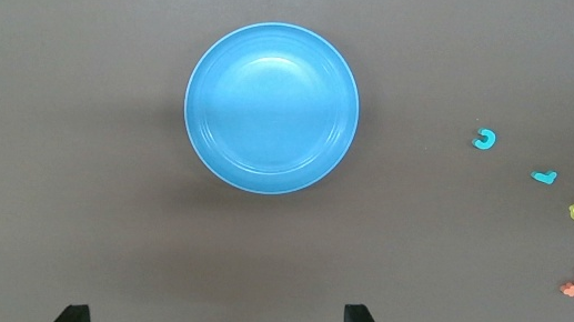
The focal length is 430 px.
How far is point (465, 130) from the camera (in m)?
0.517
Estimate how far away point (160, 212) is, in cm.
54.9
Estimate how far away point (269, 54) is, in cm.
48.9
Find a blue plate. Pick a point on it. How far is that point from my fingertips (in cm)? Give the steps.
Where the fingertips would meet: at (218, 314), depth ≈ 16.4 cm
Blue plate: at (272, 107), depth ≈ 50.6 cm
Forward = object depth - fingertip depth = 50.6 - 16.4 = 34.2 cm
Right of the fingertips ≈ 4.2 cm
Down from the fingertips ≈ -11.4 cm
Total distance = sqrt(forward^2 + right^2 + down^2) = sqrt(34.2^2 + 4.2^2 + (-11.4)^2) = 36.3 cm
